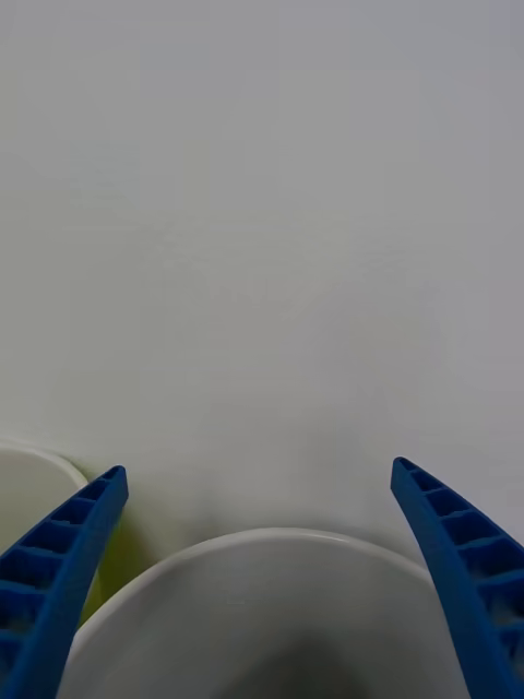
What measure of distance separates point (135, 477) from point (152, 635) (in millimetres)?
85

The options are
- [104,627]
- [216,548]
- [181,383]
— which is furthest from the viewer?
[181,383]

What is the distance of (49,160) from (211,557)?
0.714ft

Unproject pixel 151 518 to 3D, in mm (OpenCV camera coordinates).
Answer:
(-67, 104, 269)

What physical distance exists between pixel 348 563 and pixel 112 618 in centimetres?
11.3

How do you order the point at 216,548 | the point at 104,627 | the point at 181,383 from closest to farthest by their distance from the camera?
the point at 104,627
the point at 216,548
the point at 181,383

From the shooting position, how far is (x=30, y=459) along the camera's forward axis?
0.911 feet

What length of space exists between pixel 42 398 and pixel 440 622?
0.246m

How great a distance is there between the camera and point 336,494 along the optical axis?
0.238 metres

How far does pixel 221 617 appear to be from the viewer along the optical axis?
222 millimetres

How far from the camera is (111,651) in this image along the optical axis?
192mm

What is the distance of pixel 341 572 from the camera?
8.49 inches

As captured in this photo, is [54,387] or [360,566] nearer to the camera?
[360,566]

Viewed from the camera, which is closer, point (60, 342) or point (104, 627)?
point (104, 627)

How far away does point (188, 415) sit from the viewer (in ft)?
0.794

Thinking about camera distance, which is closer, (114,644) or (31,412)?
(114,644)

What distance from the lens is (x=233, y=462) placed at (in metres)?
0.244

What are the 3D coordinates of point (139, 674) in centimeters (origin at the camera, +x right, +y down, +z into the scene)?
(-5.7, 15.5, 20.4)

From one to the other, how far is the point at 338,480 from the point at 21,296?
0.207 m

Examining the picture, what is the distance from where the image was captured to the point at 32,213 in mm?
228

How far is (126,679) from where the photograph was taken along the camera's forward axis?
0.198m

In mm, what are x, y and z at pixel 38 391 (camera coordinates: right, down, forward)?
(-134, 24, 261)

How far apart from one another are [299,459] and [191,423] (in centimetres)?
6.3
